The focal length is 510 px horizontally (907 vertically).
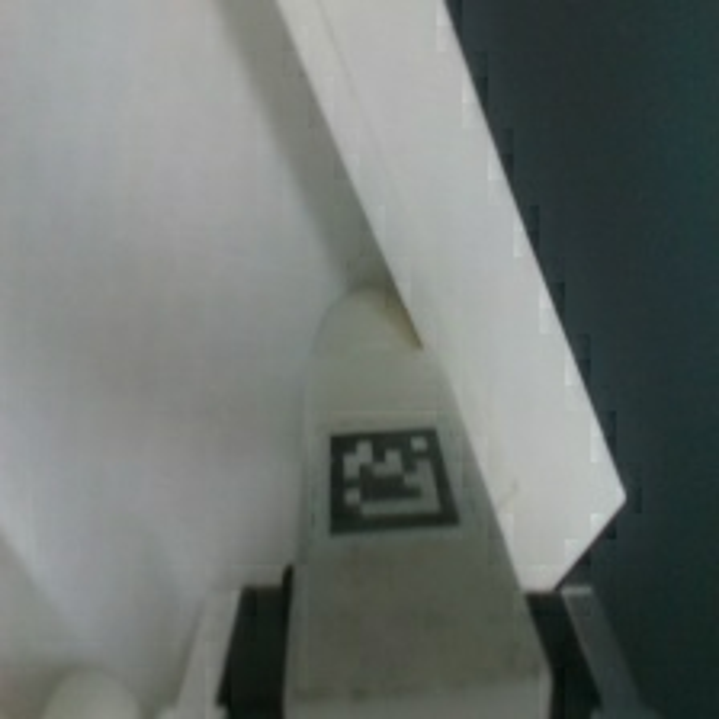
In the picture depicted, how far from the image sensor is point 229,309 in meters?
0.141

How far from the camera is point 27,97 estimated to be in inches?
5.09

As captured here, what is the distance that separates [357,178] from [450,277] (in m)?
0.024

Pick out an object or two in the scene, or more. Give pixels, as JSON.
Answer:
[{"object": "leg", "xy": [393, 515]}]

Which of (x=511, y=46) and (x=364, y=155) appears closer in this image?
(x=364, y=155)

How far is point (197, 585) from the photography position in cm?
15.8

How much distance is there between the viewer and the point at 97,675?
6.43 inches

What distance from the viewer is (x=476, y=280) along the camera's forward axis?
0.113 meters

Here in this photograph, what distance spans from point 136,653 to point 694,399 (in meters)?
0.178

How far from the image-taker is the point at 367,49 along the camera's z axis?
103mm

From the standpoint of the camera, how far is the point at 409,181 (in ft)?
0.356

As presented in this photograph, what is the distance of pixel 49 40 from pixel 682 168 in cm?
16.6

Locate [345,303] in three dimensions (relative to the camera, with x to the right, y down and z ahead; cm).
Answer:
(-0.5, -0.8, 13.7)

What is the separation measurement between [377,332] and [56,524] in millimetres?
107

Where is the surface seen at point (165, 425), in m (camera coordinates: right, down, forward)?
(-0.058, 0.012, 0.148)

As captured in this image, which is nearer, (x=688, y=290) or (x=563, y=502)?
(x=563, y=502)

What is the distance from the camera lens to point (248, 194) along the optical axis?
5.32 inches

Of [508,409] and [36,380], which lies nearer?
[508,409]
